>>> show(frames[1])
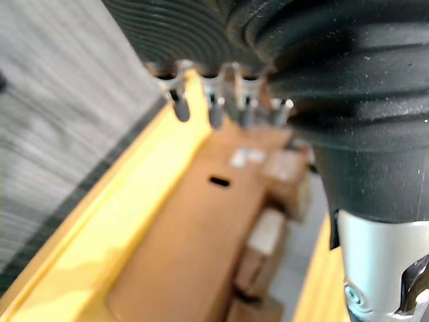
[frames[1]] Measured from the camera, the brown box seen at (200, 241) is 487 millimeters away.
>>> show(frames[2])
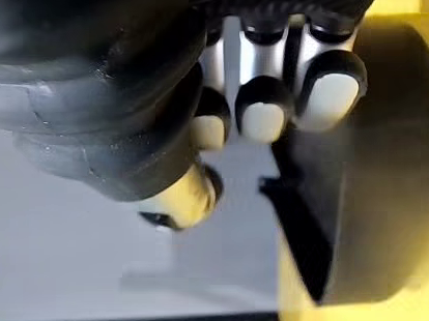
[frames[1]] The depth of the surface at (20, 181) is 497 millimeters.
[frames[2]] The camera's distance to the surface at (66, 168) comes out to 74 millimeters.
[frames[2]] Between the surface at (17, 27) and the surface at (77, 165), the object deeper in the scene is the surface at (77, 165).
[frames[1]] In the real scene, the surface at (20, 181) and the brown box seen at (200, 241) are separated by 466 millimeters, point to point.
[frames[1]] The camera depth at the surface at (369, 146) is 62 millimeters.
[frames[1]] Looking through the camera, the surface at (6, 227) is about 493 millimeters away.
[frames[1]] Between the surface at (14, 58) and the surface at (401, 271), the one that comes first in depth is the surface at (401, 271).
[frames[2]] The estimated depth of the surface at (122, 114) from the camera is 60 millimeters.
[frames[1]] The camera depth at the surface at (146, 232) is 562 millimeters.
